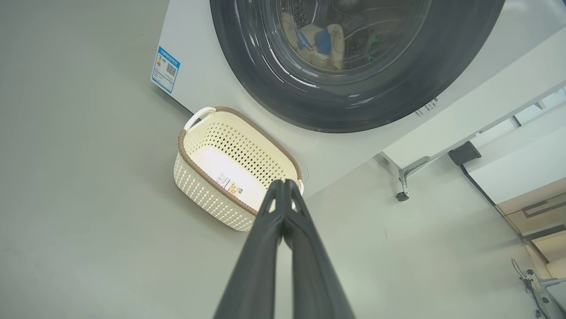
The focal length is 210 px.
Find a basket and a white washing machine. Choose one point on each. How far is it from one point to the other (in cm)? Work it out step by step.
Basket: at (232, 158), depth ~ 62.1 cm
White washing machine: at (334, 69), depth ~ 51.2 cm
Offset across the image ~ 34.6 cm
Depth offset = 62.1 - 51.2 = 10.9 cm
Straight-line distance = sqrt(offset across the image**2 + depth offset**2) = sqrt(34.6**2 + 10.9**2) = 36.3 cm
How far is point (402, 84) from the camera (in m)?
0.384
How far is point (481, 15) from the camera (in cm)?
29.4
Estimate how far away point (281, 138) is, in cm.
56.7
